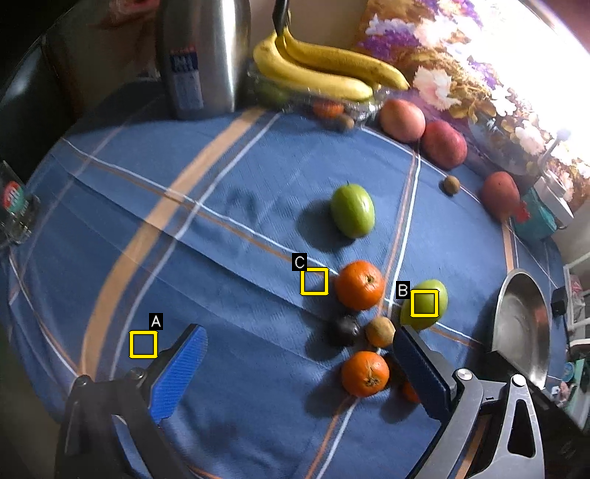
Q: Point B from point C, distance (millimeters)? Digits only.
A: 95
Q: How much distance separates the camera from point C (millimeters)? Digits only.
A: 186
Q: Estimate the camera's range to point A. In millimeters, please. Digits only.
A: 144
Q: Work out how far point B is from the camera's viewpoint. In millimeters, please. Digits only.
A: 163
